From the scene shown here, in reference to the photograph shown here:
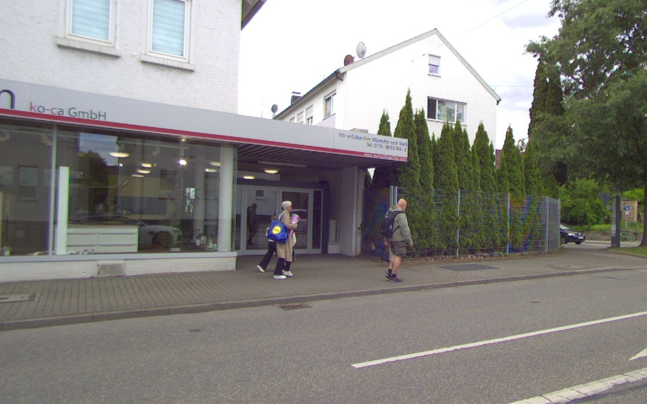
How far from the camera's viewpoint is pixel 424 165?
43.7 ft

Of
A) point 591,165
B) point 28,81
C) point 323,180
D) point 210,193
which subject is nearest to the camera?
point 28,81

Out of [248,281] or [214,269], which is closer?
[248,281]

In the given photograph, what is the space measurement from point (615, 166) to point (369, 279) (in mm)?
16404

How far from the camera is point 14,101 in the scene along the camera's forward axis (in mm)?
8530

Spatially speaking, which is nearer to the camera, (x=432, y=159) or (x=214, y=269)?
(x=214, y=269)

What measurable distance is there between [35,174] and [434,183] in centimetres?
1149

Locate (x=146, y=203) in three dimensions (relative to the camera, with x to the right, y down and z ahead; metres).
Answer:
(-6.74, 0.05, 18.05)

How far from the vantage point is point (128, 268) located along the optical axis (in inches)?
384

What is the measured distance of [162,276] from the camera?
30.2ft

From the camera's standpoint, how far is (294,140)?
10808 millimetres

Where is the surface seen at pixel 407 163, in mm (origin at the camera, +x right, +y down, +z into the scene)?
(2504, -1098, 13083)

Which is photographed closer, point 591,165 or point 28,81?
point 28,81

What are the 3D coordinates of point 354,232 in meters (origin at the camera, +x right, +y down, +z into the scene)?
(1.04, 0.95, 14.46)

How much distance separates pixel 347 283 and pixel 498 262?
227 inches

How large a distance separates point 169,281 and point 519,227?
1206cm

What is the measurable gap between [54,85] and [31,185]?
19.1 ft

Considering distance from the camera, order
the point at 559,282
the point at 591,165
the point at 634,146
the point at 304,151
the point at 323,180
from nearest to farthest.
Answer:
the point at 559,282
the point at 304,151
the point at 323,180
the point at 634,146
the point at 591,165

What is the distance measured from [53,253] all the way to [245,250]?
18.6 feet

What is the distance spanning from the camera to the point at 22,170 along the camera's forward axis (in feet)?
43.8

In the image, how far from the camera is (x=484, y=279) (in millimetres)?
10270

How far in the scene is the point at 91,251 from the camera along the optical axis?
9448 mm

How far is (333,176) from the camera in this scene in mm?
15902
